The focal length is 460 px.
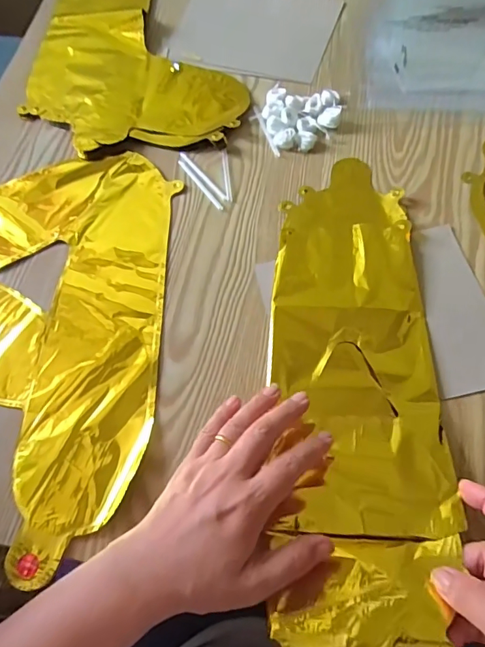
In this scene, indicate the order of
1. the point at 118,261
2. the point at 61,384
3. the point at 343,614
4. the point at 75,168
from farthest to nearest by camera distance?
the point at 75,168
the point at 118,261
the point at 61,384
the point at 343,614

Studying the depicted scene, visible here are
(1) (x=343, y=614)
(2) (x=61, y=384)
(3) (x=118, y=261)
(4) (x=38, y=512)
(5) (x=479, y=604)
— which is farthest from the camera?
(3) (x=118, y=261)

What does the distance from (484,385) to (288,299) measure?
0.579 ft

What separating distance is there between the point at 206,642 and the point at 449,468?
0.920 feet

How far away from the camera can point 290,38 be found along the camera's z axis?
23.92 inches

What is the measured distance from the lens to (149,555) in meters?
0.263

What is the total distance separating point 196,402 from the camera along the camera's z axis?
0.373 meters

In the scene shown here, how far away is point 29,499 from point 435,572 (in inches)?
11.36

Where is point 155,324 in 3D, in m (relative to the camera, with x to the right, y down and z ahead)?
(-0.078, 0.001, 0.409)

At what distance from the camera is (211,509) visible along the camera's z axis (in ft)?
0.901

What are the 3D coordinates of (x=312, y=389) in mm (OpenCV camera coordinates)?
(57, 54, 369)

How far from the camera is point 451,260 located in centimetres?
42.7

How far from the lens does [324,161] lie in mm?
498

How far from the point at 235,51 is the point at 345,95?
0.160m

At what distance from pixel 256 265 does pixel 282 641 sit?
0.300 meters

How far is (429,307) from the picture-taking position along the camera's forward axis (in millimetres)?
404

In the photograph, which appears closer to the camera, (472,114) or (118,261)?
(118,261)

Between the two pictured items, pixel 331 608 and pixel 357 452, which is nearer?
pixel 331 608

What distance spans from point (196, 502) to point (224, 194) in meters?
0.315

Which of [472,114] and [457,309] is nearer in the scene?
[457,309]

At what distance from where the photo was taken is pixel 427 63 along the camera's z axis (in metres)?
0.566

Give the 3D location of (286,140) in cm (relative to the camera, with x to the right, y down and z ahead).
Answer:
(4.7, -19.8, 50.5)

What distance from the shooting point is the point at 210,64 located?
1.914 ft
